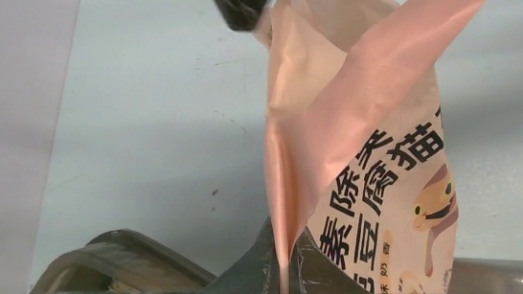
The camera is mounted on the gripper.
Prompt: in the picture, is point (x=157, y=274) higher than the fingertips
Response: No.

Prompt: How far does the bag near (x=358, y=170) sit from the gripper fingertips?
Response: The gap is 0.055 meters.

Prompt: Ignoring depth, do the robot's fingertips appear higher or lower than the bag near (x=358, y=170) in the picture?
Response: In the picture, the robot's fingertips appear lower than the bag near (x=358, y=170).

